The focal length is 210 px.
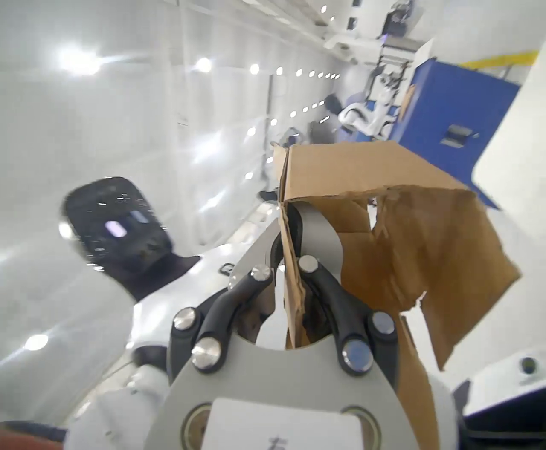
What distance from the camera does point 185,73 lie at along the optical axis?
3.51 m

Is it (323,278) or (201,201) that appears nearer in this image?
(323,278)

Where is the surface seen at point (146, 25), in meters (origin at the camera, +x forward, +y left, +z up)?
(2.837, 2.073, 2.877)

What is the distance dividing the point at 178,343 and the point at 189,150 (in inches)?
175.73

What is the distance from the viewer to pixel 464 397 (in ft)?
2.28

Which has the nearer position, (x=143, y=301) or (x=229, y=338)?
(x=229, y=338)

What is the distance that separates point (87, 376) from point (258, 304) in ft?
16.44

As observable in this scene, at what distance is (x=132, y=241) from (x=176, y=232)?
4.20 meters

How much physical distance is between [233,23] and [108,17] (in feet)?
7.87

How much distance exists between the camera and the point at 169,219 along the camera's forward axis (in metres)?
3.95

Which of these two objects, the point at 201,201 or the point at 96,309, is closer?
the point at 96,309

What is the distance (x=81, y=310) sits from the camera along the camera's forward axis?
2762 millimetres

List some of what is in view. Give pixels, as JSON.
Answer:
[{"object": "carton", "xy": [375, 222]}]

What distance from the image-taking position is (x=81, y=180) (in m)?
2.69

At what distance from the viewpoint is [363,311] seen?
0.07m

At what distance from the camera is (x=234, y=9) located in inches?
153.65

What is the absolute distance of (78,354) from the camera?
278.5 cm

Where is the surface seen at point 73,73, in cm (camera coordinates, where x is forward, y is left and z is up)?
(232.9, 272.1, 181.9)
